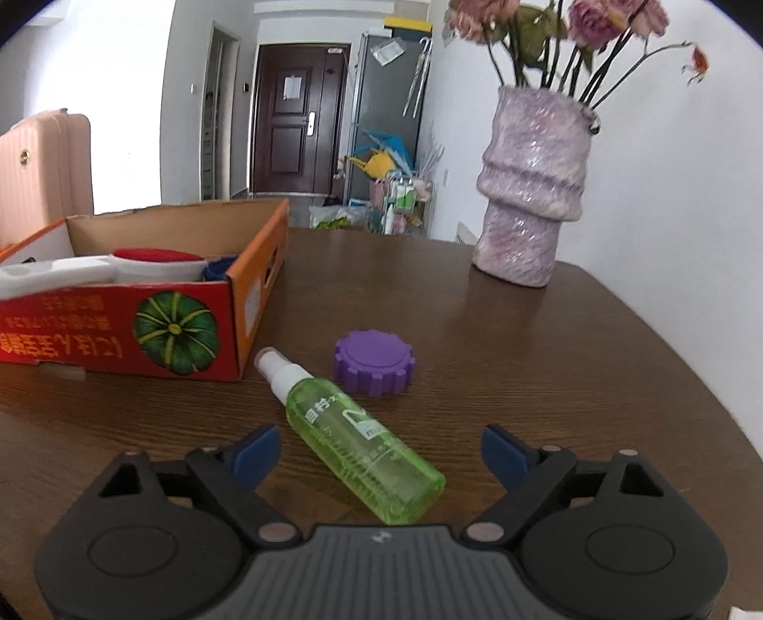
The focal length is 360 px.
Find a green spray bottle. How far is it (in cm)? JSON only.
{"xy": [390, 479], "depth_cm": 13.7}
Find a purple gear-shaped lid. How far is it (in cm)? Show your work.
Pixel: (375, 362)
Endpoints: (334, 356), (413, 369)
Span in pixels = √((413 - 334)² + (369 - 356)²) = 80 px
True span ≈ 5.1 cm
Distance from the camera = focal length · true span / span in pixels = 360 · 5.1 / 80 = 22.9 cm
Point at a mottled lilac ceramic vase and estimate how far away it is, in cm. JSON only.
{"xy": [531, 179], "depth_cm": 33.9}
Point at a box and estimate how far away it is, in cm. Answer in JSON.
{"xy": [94, 328], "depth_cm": 17.3}
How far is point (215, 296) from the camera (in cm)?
17.5
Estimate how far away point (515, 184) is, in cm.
35.0
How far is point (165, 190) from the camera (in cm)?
227.3
